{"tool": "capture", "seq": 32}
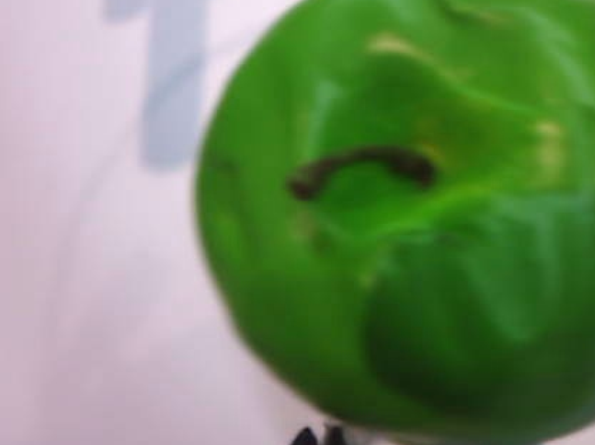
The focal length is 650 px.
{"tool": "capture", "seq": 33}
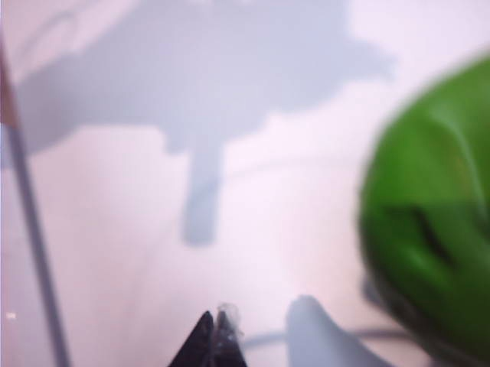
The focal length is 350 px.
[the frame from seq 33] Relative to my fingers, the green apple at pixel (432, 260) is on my right.
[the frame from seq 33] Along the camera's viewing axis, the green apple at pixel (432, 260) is 6.9 cm out.
